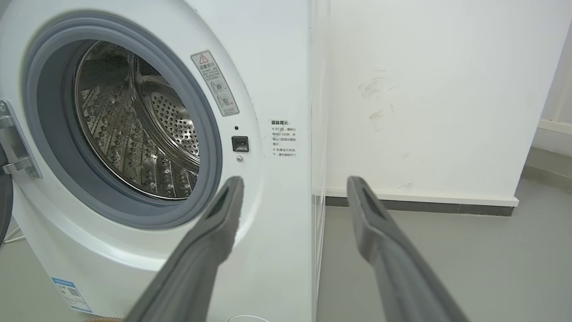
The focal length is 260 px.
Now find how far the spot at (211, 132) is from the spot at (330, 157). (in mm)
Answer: 664
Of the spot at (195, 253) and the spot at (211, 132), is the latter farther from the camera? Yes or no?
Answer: yes
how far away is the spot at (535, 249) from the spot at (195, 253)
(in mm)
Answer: 1085
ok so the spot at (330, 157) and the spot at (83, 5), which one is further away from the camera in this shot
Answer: spot at (330, 157)
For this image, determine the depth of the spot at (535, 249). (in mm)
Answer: 757
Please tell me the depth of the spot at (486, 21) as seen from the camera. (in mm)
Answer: 708
